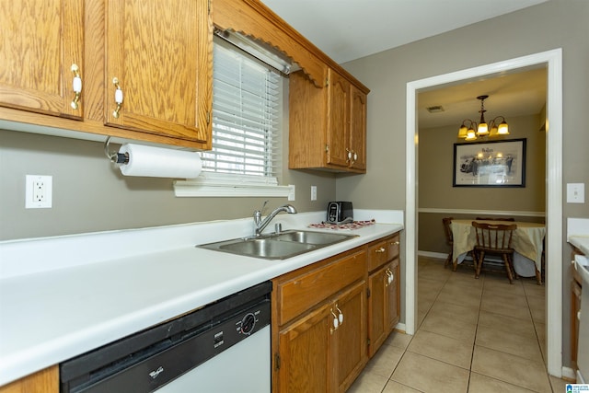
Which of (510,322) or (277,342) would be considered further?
(510,322)

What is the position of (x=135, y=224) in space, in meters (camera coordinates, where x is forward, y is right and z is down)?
(1.24, -0.69, 0.12)

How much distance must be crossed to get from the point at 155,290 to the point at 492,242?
4.23m

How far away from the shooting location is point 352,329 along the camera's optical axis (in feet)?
5.14

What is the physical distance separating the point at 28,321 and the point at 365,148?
240 cm

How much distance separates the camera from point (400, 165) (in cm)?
239

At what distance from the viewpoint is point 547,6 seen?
184 cm

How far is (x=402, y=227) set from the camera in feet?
7.57

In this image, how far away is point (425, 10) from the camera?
76.2 inches

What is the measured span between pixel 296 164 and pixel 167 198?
1.00 m

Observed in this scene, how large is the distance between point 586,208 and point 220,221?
7.12 ft

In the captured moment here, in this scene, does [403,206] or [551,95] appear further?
[403,206]

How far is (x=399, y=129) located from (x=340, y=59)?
89cm

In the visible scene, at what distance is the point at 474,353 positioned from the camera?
6.61 ft

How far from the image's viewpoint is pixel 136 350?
2.10 feet

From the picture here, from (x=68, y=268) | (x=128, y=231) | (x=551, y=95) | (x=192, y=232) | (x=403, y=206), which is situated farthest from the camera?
(x=403, y=206)

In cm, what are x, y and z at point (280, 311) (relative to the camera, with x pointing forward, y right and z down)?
(105, -5, 42)

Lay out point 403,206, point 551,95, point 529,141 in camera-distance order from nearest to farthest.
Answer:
point 551,95
point 403,206
point 529,141

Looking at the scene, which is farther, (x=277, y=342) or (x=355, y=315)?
(x=355, y=315)

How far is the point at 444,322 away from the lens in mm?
2488

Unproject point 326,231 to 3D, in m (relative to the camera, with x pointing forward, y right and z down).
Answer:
(1.96, 0.22, 0.24)

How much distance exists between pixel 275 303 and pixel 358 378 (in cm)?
114

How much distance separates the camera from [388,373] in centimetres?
181
